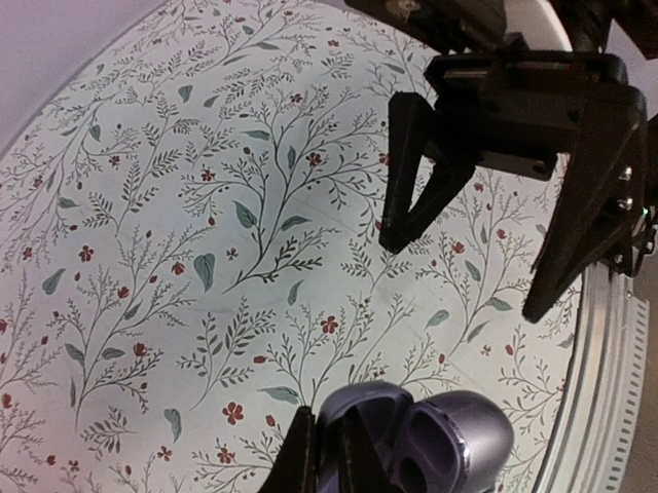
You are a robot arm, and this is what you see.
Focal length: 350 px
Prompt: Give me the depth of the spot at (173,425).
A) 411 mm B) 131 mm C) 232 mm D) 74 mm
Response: C)

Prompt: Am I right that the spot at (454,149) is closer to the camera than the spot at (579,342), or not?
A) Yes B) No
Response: A)

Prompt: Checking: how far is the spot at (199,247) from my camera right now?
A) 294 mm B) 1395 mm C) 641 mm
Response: A)

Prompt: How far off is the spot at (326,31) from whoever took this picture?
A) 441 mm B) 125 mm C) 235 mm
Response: A)

